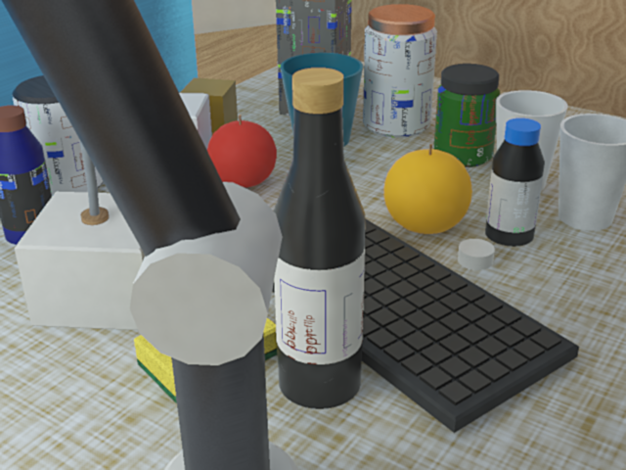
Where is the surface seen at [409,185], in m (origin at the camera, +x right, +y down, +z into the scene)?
(0.086, -0.044, 0.751)

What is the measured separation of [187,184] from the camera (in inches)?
14.55

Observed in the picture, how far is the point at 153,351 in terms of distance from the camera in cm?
60.4

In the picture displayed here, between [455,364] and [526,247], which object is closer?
[455,364]

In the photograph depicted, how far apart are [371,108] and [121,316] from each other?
0.435 meters

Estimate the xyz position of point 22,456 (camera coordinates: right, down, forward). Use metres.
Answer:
(-0.189, 0.145, 0.552)

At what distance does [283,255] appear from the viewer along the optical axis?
1.758ft

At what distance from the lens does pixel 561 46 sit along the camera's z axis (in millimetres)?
1132

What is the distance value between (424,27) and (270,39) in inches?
132.87

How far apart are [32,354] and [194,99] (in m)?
0.360

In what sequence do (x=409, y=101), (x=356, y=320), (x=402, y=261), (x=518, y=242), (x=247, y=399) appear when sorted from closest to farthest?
(x=247, y=399)
(x=356, y=320)
(x=402, y=261)
(x=518, y=242)
(x=409, y=101)

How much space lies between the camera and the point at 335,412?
585 mm

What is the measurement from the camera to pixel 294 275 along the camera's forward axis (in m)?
0.536

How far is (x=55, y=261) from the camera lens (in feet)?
2.094

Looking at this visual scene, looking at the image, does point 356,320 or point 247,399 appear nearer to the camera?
point 247,399

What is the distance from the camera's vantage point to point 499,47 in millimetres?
1184

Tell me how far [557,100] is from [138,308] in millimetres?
588

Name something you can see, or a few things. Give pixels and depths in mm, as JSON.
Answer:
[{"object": "cap", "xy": [475, 254], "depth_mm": 735}, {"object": "bottle", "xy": [515, 185], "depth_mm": 740}]
